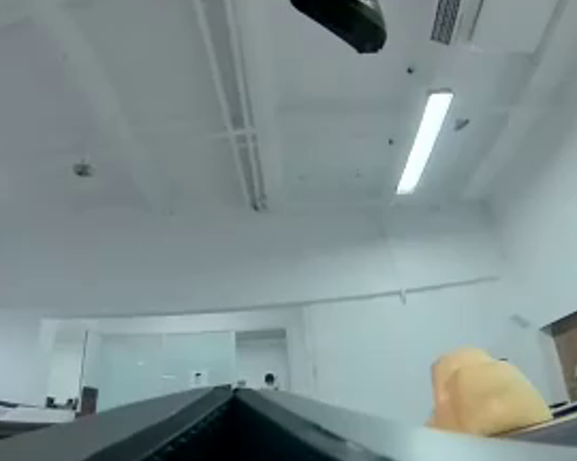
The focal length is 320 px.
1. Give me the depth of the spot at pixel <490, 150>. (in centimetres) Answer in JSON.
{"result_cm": 328.6}
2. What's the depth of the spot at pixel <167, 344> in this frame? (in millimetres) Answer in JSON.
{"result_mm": 5060}
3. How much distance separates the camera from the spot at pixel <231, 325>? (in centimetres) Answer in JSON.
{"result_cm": 520.4}
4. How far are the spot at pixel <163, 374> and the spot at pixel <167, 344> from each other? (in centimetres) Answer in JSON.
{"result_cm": 51.2}
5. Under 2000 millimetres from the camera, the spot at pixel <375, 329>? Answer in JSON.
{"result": false}
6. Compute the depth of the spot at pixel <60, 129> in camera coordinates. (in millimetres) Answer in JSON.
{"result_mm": 2678}
